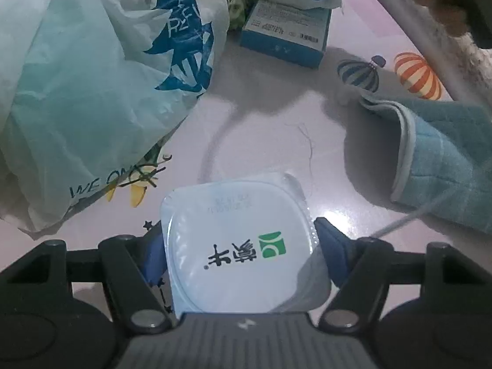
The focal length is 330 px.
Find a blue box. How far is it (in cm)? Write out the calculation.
Position in the image: (286, 32)
Edge pixels: (242, 27), (327, 40)
Span in pixels = √((327 - 242)² + (40 - 27)²) = 86 px
Actual span ≈ 7.1 cm
Distance = focal length × actual span / span in pixels = 330 × 7.1 / 86 = 27.2 cm
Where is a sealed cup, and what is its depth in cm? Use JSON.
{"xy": [238, 256], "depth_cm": 12.0}
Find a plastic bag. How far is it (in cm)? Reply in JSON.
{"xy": [67, 32], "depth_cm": 12.0}
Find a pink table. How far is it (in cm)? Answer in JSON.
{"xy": [264, 111], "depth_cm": 23.9}
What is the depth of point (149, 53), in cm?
17.0
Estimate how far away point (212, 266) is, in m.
0.117
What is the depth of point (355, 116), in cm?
25.1
